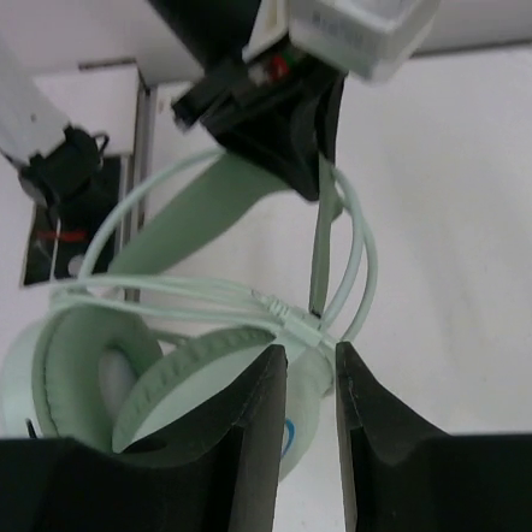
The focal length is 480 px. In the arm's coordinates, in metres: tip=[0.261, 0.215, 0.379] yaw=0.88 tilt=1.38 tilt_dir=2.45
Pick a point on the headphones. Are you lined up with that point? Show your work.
Headphones: pixel (88, 376)
Going straight down, the gripper lands at: (320, 490)
Error right in the image ≈ -0.112 m
Error up in the image ≈ 0.021 m
Image right, in the arm's axes = (cos(yaw), sin(yaw)) = (cos(0.88), sin(0.88)) = (0.637, 0.771)
Image up, in the arm's axes = (-sin(yaw), cos(yaw)) = (-0.771, 0.637)
Move = error right · image right + error up · image up = -0.112 · (0.637, 0.771) + 0.021 · (-0.771, 0.637) = (-0.088, -0.073) m
New position = tip + move = (0.261, 0.215) + (-0.088, -0.073) = (0.173, 0.142) m
Length of the move = √((-0.088)² + (-0.073)²) = 0.114 m
Lined up (within 0.02 m)? 0.114 ≥ 0.02, so no
